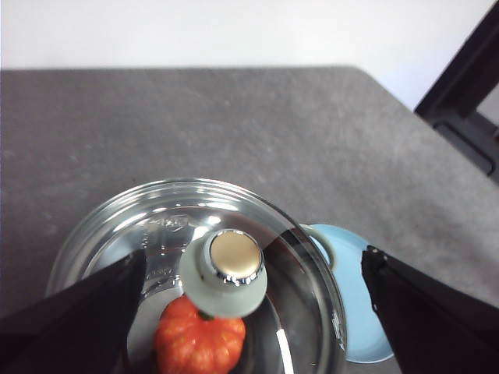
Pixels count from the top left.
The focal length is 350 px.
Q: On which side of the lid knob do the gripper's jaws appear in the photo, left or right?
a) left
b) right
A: b
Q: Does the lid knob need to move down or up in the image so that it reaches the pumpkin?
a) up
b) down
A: b
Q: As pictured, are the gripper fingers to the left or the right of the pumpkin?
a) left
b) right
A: b
